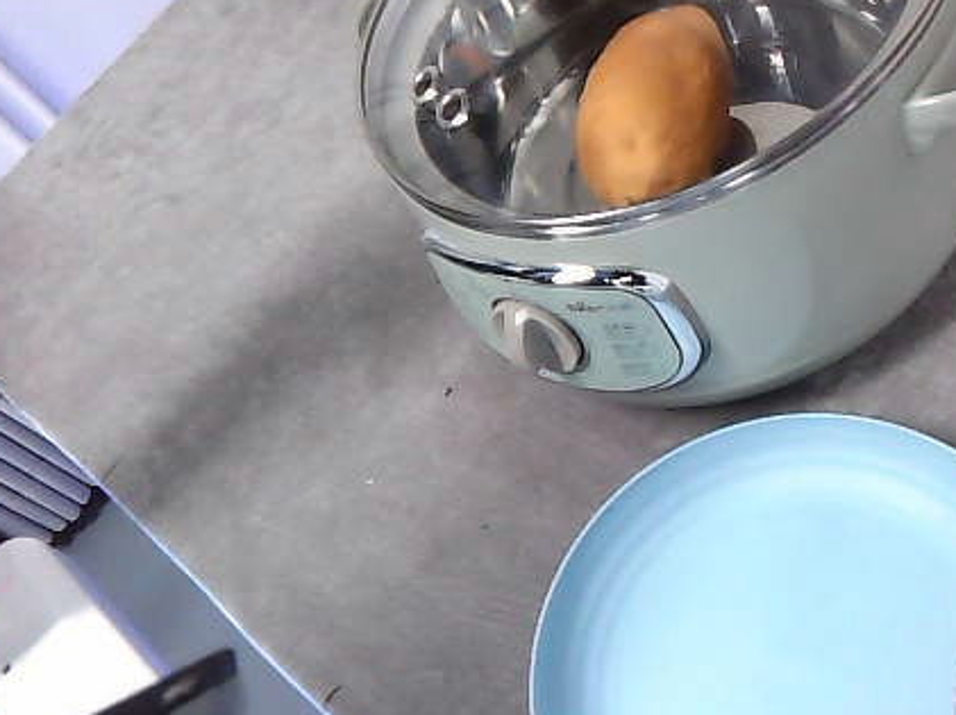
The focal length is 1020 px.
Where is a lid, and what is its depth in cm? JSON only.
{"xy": [480, 51], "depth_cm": 46.3}
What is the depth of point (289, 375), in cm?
56.5
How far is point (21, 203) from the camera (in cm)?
74.6
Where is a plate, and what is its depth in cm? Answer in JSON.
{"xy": [761, 618], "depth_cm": 39.9}
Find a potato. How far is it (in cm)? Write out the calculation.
Pixel: (657, 91)
Edge pixels: (580, 105), (727, 105)
Apparent size = 727 - 580 = 147 px
Physical size: about 6.1 cm
Distance from the camera = focal length * physical size / apparent size = 1020 * 6.1 / 147 = 42.3 cm
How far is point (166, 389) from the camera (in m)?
0.597
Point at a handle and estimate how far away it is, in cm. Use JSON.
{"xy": [929, 114], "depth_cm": 33.9}
